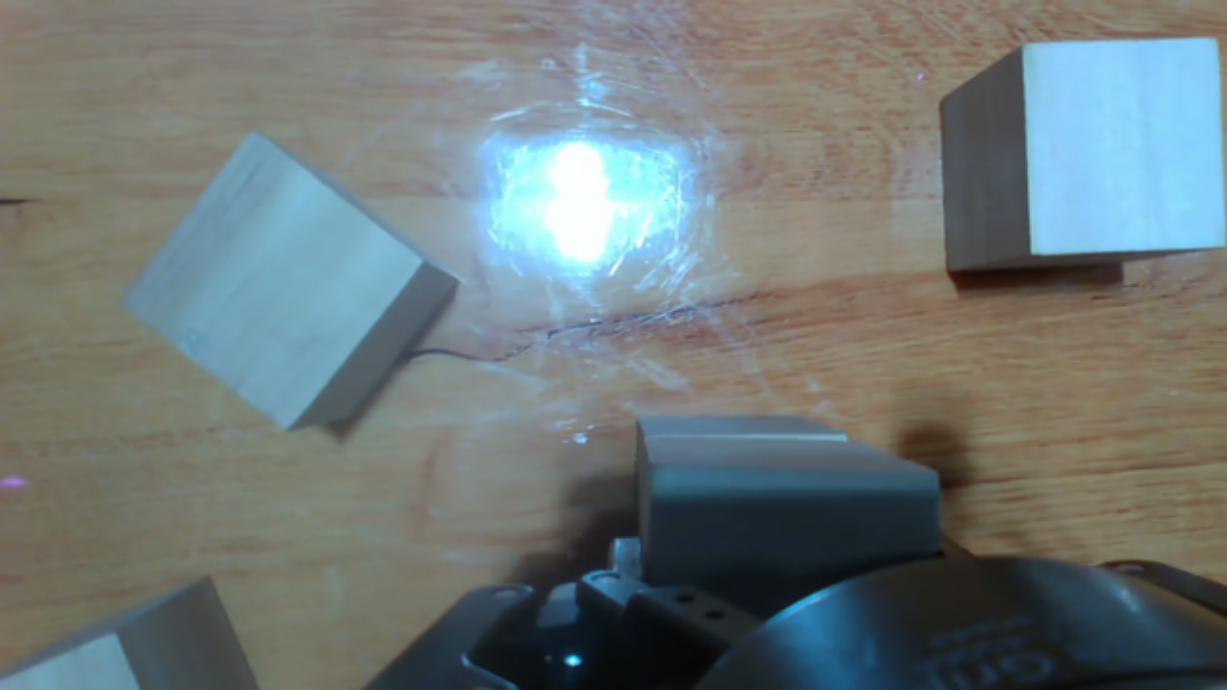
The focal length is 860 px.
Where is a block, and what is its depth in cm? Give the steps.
Position in the image: (292, 296)
Opposite edges: (188, 212), (387, 368)
Span in the image = √((387 − 188)² + (368 − 212)²) = 253 px
True span ≈ 7.3 cm
Depth = focal length × true span ÷ span in the image = 860 × 7.3 ÷ 253 = 24.8 cm
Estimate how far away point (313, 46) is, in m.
0.295
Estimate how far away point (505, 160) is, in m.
0.298
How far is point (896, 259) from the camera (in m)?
0.304
